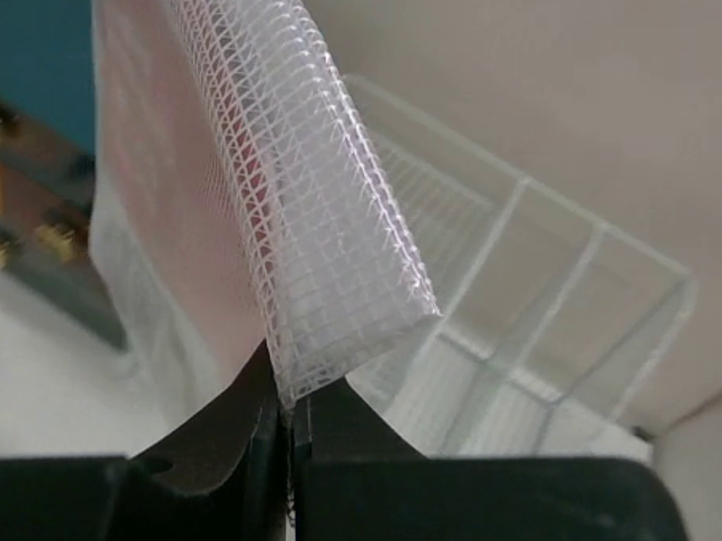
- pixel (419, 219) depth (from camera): 28 in
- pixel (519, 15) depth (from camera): 23 in
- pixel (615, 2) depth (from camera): 22 in
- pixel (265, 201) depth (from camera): 4 in
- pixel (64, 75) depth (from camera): 21 in
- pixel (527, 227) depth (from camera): 27 in
